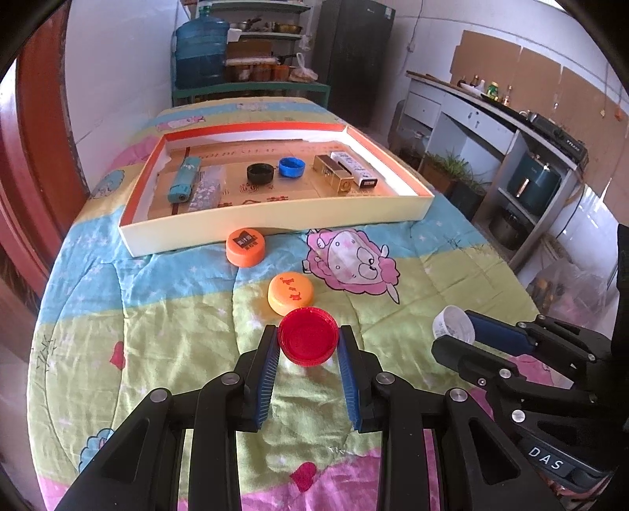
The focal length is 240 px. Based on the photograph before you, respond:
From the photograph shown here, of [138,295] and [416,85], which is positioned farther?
[416,85]

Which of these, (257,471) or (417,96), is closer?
(257,471)

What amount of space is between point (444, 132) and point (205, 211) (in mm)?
1594

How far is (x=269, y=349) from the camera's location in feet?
0.34

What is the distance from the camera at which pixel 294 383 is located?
126 millimetres

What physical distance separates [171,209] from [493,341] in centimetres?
29.4

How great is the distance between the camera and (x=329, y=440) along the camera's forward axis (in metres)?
0.11

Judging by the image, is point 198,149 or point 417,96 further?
point 417,96

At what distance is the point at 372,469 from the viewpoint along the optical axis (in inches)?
3.75

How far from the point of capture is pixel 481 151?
3.758ft

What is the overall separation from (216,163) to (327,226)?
0.575 ft

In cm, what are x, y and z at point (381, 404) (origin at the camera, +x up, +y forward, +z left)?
(-4.6, 7.1, -2.4)

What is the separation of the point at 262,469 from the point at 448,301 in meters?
0.18

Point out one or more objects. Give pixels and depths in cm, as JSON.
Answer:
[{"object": "quilt", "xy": [165, 338], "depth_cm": 12.9}]

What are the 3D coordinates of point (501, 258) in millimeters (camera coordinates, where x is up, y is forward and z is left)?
(14, 238, -243)

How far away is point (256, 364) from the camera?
9.0 cm

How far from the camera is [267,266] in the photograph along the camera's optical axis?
178 mm

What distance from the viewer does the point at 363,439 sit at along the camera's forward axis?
0.354ft
